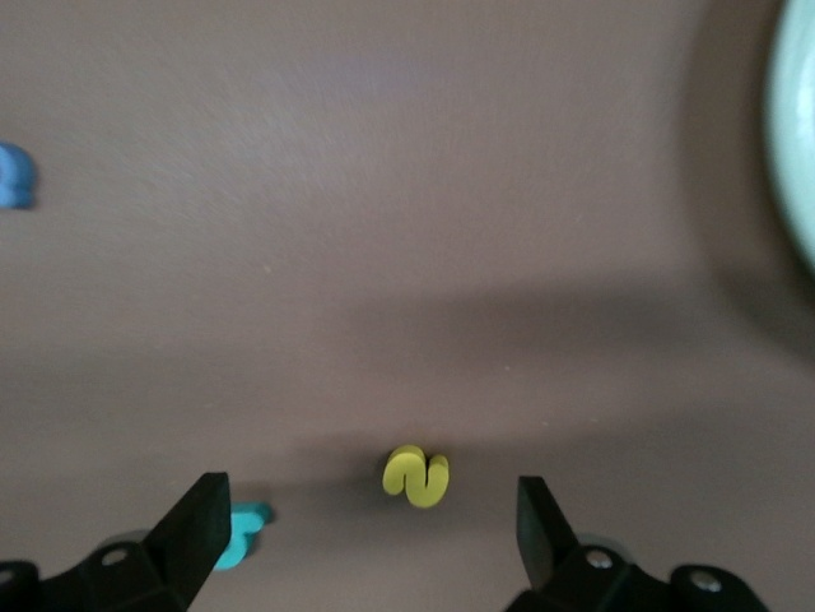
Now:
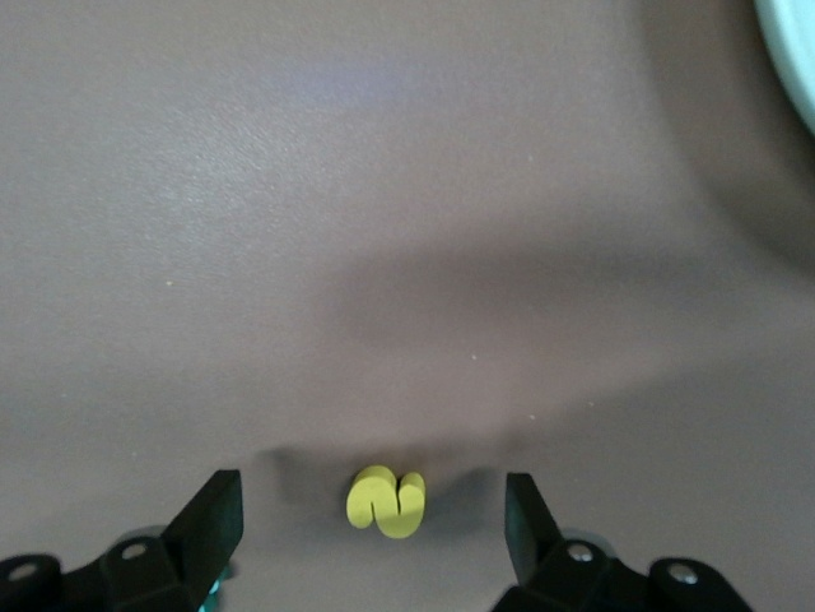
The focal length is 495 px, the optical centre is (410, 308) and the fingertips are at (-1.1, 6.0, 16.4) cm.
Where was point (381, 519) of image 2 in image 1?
[410, 489]
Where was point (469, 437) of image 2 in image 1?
[490, 431]
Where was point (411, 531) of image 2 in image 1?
[434, 502]
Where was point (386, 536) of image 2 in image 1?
[412, 504]
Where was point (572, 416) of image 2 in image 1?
[578, 428]
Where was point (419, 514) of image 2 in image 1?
[443, 489]
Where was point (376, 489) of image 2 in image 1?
[409, 464]
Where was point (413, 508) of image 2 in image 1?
[438, 483]
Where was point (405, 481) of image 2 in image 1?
[434, 460]
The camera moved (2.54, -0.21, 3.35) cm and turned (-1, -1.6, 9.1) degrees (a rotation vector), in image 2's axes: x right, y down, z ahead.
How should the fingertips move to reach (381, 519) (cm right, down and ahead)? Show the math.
In image 1: (410, 489)
Lens distortion: small
Corrected for the turn = (410, 489) rotated by (1, 1.6, -9.1) degrees = (452, 476)
Disparity in x = 452 - 381 = 71 px
Pixels from centre = 452 - 410 = 42 px
Depth = (focal length × move right - pixels from centre × move ahead) / disparity = (495 × 2.54 - 42 × 3.35) / 71 = (1257.3 - 140.7) / 71 = 1116.6 / 71 = 15.7 cm
Right of the camera = (x - centre x) × depth / focal length = (381 - 410) × 15.7 / 495 = -0.9 cm
Down from the camera = (y - centre y) × depth / focal length = (519 - 308) × 15.7 / 495 = 6.7 cm
Offset = (right, down, depth) - fingertips = (-0.9, 6.7, 15.7) - (-1.1, 6.0, 16.4) = (0.2, 0.7, -0.7) cm
Between the fingers? yes
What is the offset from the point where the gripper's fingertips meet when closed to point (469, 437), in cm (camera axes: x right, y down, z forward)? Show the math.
In image 1: (490, 431)
Lens distortion: small
Corrected for the turn = (490, 431) rotated by (1, 1.6, -9.1) degrees = (522, 407)
Disparity in x = 522 - 469 = 53 px
Pixels from centre = 522 - 410 = 112 px
Depth = (focal length × move right - pixels from centre × move ahead) / disparity = (495 × 2.54 - 112 × 3.35) / 53 = (1257.3 - 375.2) / 53 = 882.1 / 53 = 16.6 cm
Right of the camera = (x - centre x) × depth / focal length = (469 - 410) × 16.6 / 495 = 2.0 cm
Down from the camera = (y - centre y) × depth / focal length = (437 - 308) × 16.6 / 495 = 4.3 cm
Offset = (right, down, depth) - fingertips = (2.0, 4.3, 16.6) - (-1.1, 6.0, 16.4) = (3.1, -1.7, 0.2) cm
Between the fingers? maybe
